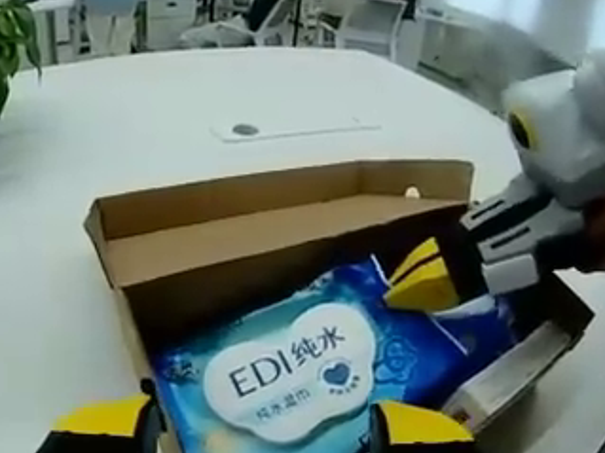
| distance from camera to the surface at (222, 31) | 241.4 cm |
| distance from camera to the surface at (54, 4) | 230.6 cm |
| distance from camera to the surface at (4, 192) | 38.9 cm |
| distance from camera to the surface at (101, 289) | 30.7 cm |
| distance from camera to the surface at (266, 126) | 62.0 cm |
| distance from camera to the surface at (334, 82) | 88.4 cm |
